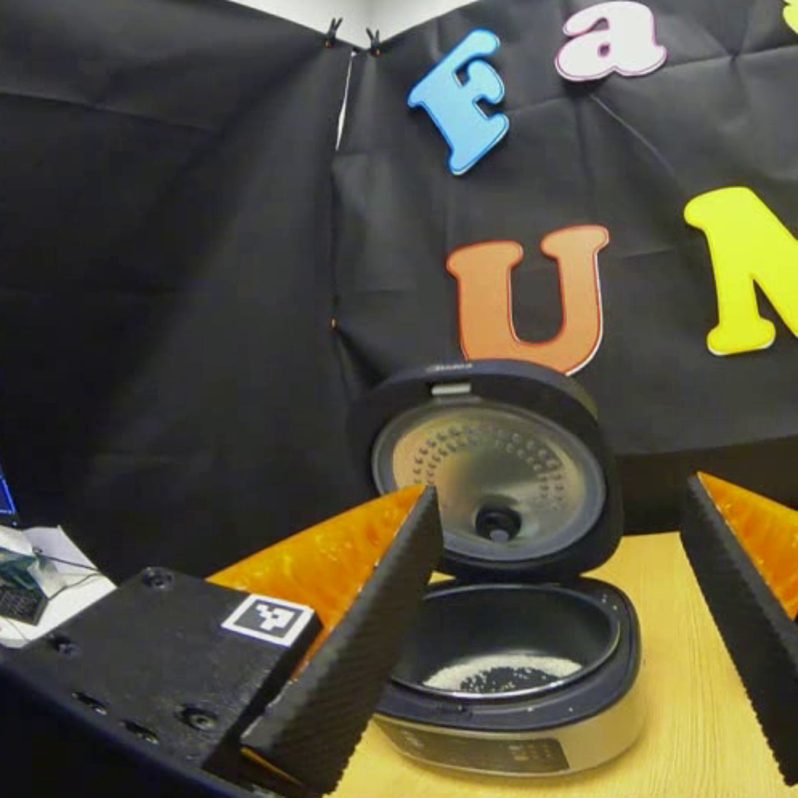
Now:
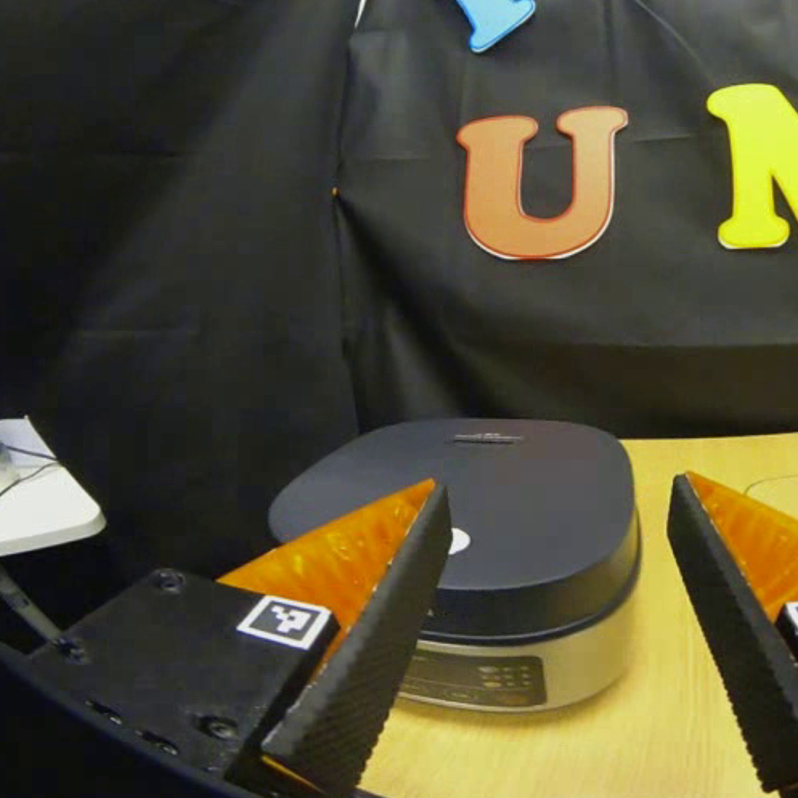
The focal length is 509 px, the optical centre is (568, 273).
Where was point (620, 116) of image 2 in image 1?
[601, 234]
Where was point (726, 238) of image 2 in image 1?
[715, 345]
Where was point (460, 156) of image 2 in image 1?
[451, 285]
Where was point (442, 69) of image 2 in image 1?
[425, 194]
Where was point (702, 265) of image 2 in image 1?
[694, 373]
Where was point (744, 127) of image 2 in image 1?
[721, 234]
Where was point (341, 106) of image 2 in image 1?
[330, 232]
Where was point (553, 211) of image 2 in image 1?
[545, 334]
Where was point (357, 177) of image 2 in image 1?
[353, 308]
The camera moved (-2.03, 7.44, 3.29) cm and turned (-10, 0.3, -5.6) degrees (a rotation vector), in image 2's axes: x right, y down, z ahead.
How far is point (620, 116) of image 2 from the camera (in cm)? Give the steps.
In image 1: (601, 234)
Lens distortion: too large to triangulate
Depth ~ 81.6 cm
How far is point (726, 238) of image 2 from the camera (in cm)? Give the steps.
In image 1: (715, 345)
Lens distortion: too large to triangulate
Depth ~ 76.2 cm
